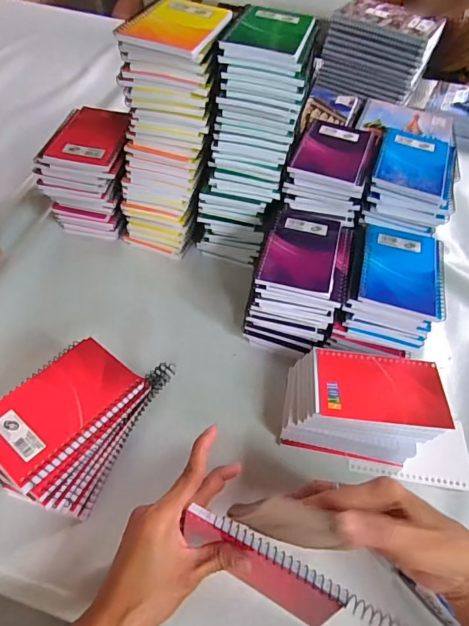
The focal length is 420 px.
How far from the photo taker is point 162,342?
1.722ft

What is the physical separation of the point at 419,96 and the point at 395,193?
71.4 centimetres

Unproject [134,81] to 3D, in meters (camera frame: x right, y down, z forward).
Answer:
(-0.107, -0.249, 0.450)

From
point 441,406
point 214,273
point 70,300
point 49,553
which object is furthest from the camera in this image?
point 214,273

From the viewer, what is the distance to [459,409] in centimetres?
50.2

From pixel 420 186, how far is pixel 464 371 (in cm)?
23.6

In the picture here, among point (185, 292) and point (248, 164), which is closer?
point (248, 164)

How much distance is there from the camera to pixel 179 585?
303 mm

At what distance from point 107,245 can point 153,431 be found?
1.008ft

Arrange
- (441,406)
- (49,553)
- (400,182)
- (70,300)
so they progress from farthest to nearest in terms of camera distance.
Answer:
(70,300)
(400,182)
(441,406)
(49,553)

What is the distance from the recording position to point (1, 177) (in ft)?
2.363

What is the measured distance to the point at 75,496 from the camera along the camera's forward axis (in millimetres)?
373

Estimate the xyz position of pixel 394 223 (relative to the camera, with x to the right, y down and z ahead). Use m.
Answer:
(0.198, -0.110, 0.520)

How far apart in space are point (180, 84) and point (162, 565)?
1.463 ft

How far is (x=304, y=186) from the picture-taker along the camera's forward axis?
511mm

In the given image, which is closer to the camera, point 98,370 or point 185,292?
point 98,370

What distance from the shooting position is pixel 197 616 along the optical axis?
35.6 centimetres

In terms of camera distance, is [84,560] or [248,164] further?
[248,164]

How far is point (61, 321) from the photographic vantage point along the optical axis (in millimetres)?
533

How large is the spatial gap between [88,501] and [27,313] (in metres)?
0.260

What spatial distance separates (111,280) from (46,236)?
5.31 inches

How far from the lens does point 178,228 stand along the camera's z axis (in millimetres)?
588

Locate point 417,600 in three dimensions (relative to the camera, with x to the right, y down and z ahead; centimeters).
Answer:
(15.9, 25.0, 36.8)
